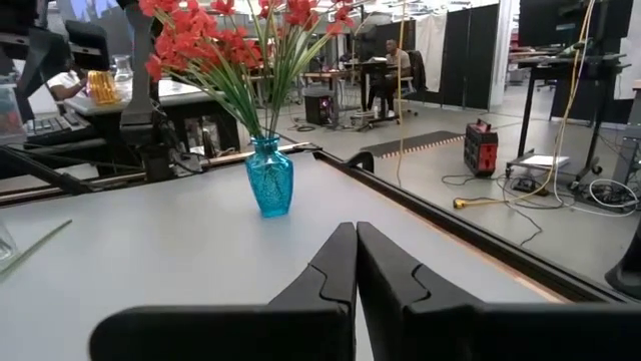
**Teleop here, how wide is the blue vase so I can set the jaws, in centimeters? Round it. Answer in a sentence.**
I'd estimate 7 centimetres.

**how long is the blue vase
(Unit: centimeters) Round it. Tell me briefly.**
Maybe 13 centimetres.

